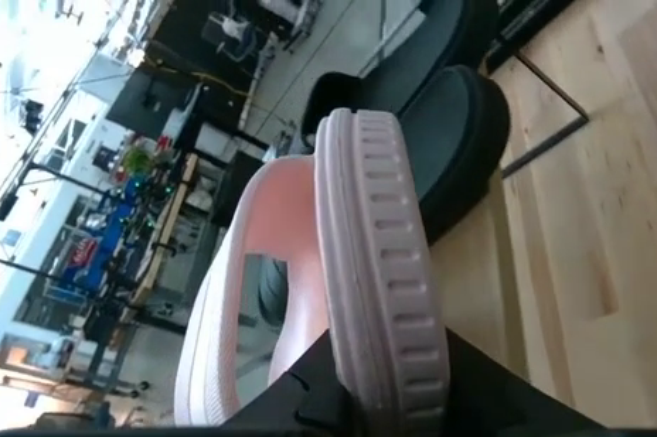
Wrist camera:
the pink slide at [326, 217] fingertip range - 3.8 centimeters
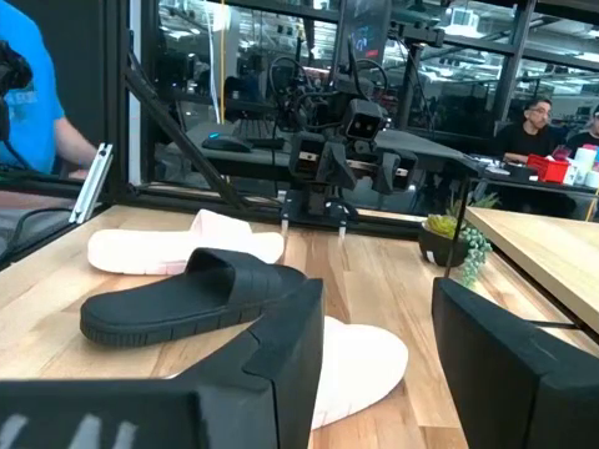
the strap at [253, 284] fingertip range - 33.5 centimeters
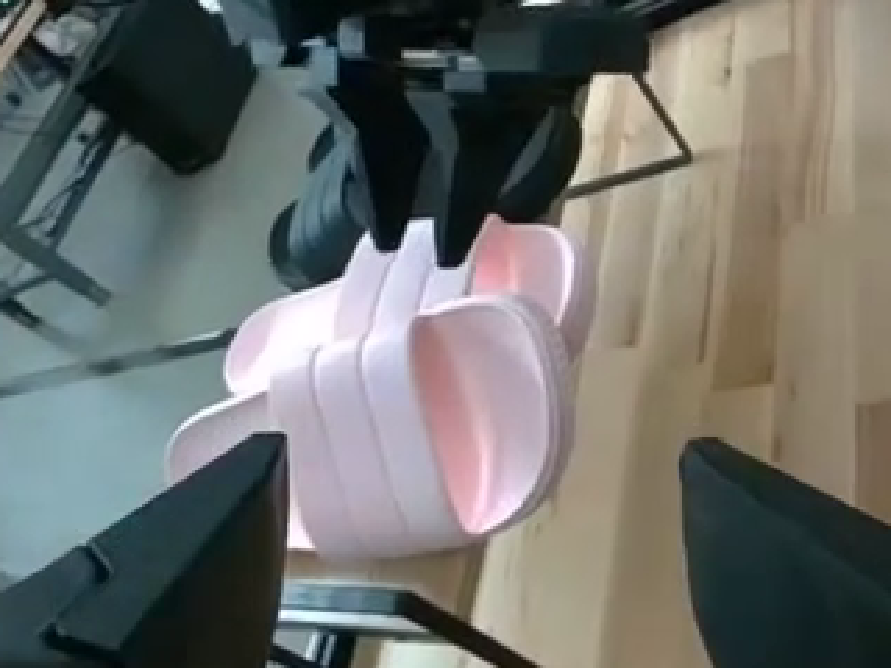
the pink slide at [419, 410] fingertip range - 27.4 centimeters
